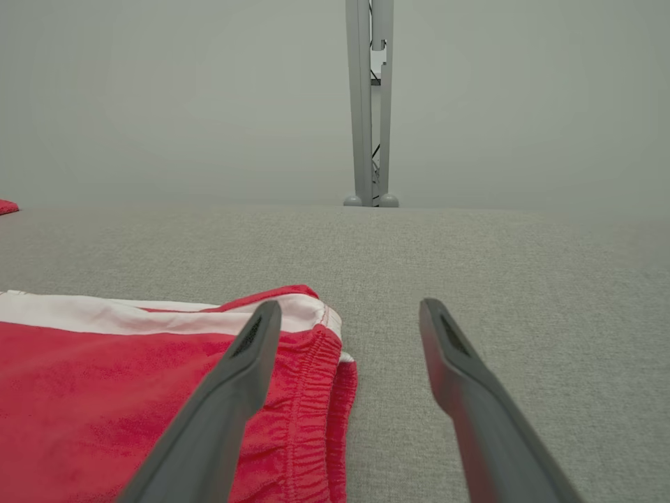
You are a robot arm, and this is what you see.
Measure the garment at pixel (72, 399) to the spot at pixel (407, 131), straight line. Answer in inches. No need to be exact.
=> 23 inches
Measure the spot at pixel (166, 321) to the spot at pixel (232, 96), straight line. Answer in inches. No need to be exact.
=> 20 inches
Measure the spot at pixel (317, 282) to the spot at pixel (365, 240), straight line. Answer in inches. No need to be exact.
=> 3 inches
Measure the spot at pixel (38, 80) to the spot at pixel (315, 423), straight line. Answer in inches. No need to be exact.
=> 34 inches
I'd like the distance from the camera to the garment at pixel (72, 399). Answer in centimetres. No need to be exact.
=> 19 centimetres
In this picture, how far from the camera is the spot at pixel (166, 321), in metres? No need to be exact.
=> 0.23 metres
